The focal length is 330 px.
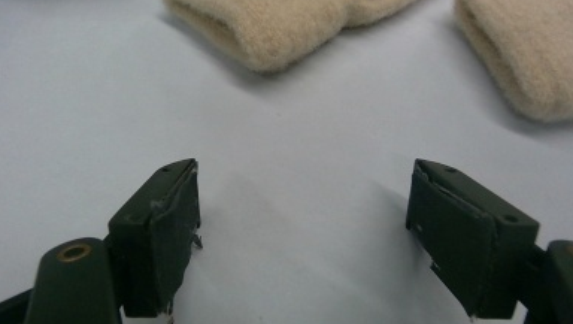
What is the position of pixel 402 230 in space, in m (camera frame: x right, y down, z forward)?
(0.037, 0.022, 0.106)

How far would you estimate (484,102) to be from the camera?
13.4cm

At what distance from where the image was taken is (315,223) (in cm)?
10.6

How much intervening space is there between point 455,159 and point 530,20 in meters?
0.065

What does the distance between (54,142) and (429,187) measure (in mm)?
129

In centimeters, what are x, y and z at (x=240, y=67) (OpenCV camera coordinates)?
(-2.0, -4.1, 13.9)

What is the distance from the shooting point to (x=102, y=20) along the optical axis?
15.4 centimetres

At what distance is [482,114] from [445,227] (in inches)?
3.05

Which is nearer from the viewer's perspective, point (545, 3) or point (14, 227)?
point (14, 227)

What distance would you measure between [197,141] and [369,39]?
9.1 cm

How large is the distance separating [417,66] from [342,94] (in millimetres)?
38

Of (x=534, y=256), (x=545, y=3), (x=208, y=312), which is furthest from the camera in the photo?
(x=545, y=3)

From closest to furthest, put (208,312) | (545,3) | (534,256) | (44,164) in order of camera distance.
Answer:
(534,256)
(208,312)
(44,164)
(545,3)

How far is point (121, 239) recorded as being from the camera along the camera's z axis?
60 millimetres

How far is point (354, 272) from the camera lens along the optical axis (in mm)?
99

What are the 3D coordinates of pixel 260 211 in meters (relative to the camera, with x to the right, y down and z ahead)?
(-0.009, 0.016, 0.108)

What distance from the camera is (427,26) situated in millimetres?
157

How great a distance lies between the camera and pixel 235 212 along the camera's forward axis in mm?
107

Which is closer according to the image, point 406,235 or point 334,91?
point 406,235

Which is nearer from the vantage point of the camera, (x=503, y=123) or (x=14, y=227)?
(x=14, y=227)

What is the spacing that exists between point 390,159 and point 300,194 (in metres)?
0.036

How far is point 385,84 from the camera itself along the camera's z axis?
137mm

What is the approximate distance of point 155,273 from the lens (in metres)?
0.062
